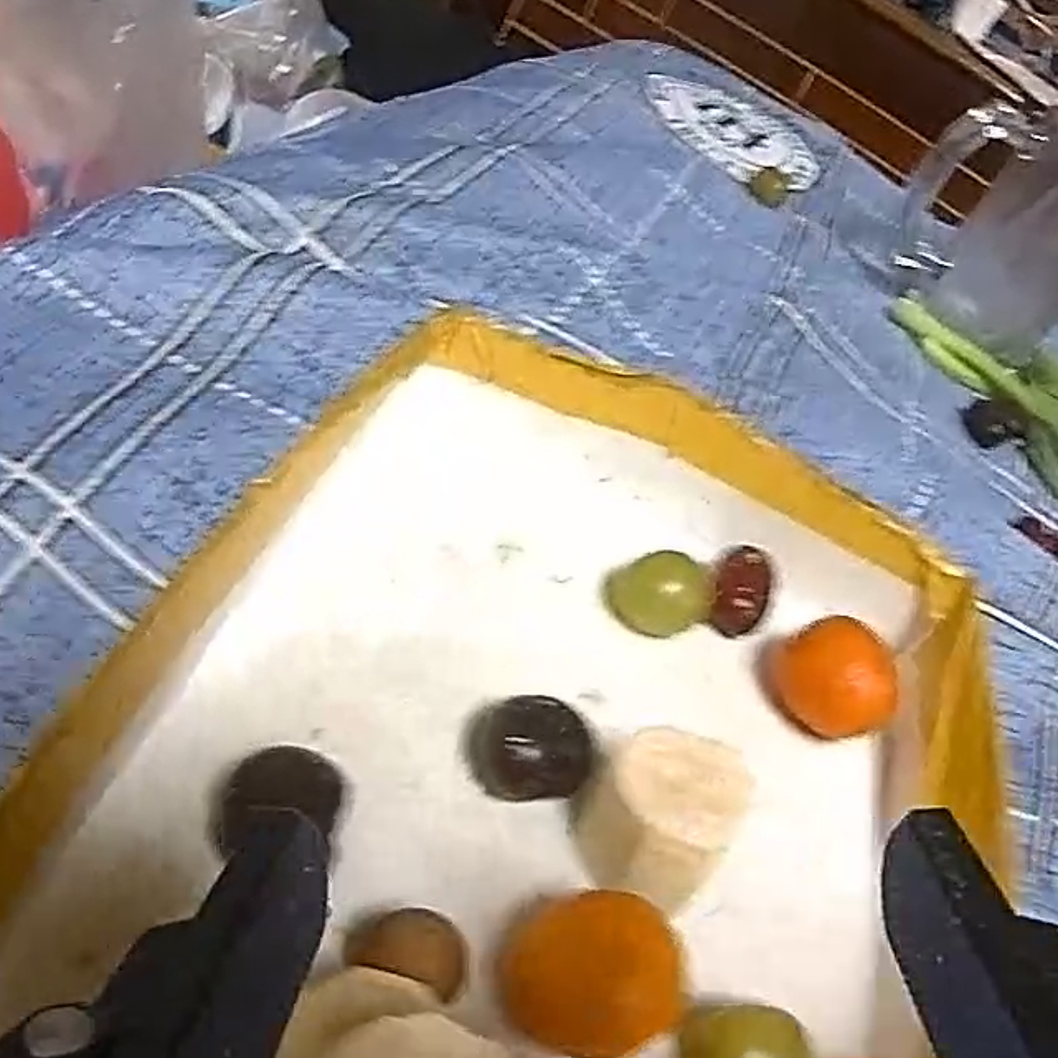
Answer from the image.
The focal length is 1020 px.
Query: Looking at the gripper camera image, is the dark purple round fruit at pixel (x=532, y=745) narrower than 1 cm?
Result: Nope.
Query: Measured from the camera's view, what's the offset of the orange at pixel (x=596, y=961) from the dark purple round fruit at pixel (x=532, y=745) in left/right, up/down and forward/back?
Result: 1.4 cm to the right; 3.5 cm down; 3.8 cm back.
